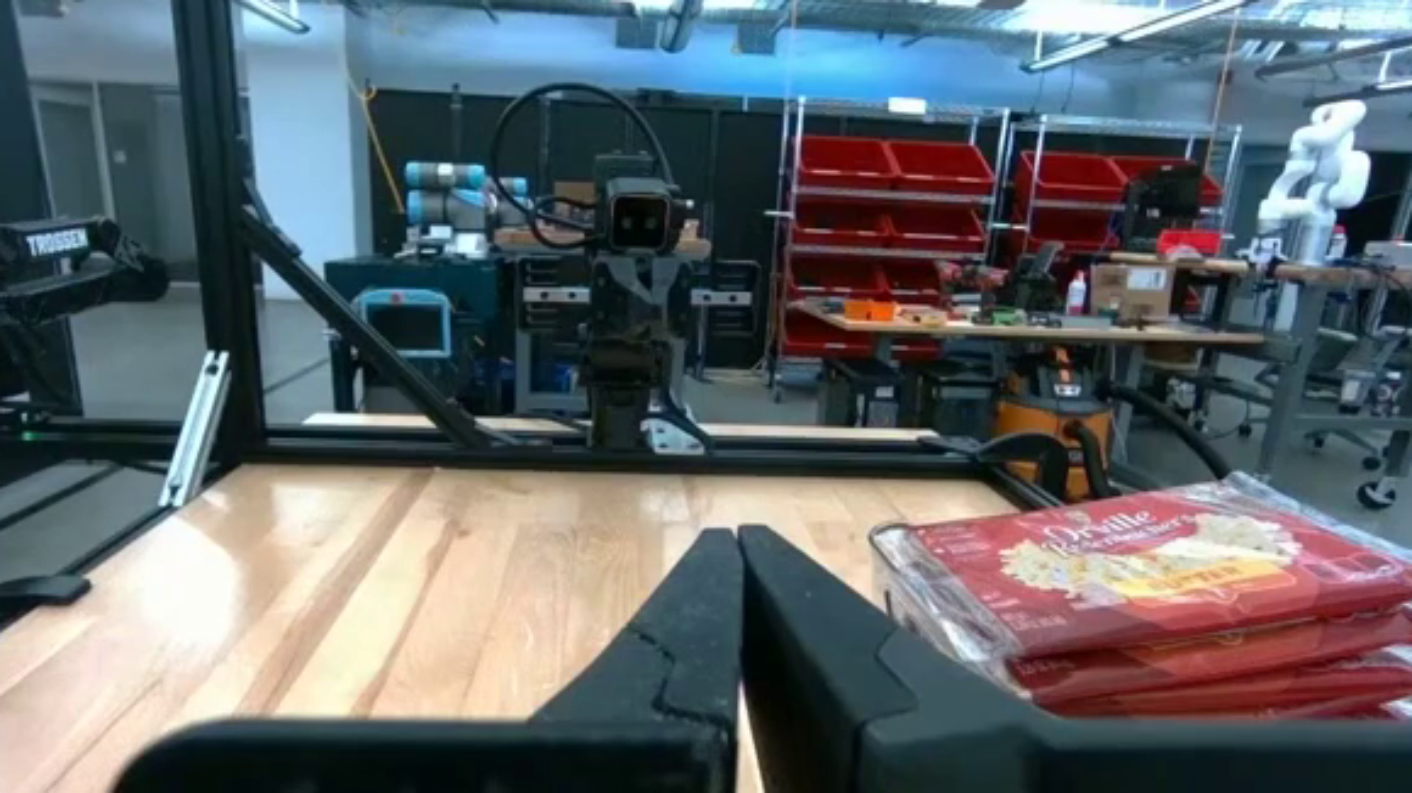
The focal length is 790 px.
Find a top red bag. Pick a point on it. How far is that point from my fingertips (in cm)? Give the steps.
Where the fingertips would meet: at (729, 556), depth ~ 10.9 cm
Top red bag: at (1198, 560), depth ~ 29.3 cm
Forward = object depth - fingertip depth = 29.3 - 10.9 = 18.4 cm
Right of the fingertips ~ 19.5 cm
Down from the fingertips ~ 3.4 cm
Straight-line distance = sqrt(forward**2 + right**2 + down**2) = sqrt(18.4**2 + 19.5**2 + 3.4**2) = 27.0 cm
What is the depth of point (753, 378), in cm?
465.3
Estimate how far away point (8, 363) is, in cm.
70.7
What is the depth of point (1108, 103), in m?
4.723
